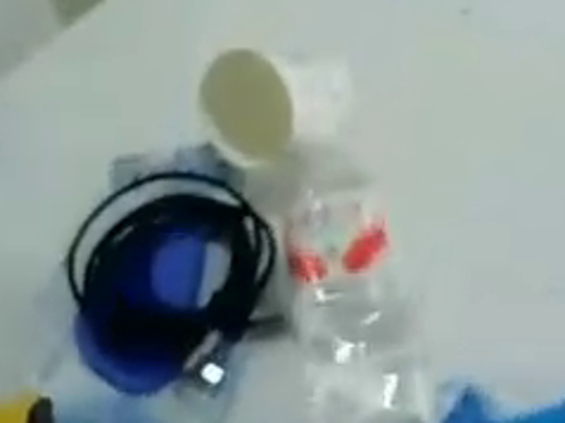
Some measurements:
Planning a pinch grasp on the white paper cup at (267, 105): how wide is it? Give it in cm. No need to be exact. Best guess: 6 centimetres.
